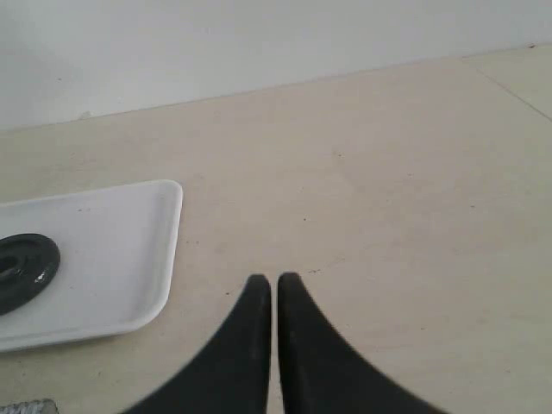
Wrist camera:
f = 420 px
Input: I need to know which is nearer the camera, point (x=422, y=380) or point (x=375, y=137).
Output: Closer: point (x=422, y=380)
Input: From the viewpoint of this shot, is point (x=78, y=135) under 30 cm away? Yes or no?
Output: no
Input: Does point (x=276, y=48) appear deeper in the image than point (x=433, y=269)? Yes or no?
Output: yes
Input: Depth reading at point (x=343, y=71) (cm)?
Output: Depth: 64.8 cm.
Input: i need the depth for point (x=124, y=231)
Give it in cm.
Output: About 41.9 cm.
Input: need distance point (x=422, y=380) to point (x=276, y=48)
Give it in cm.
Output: ~48.2 cm
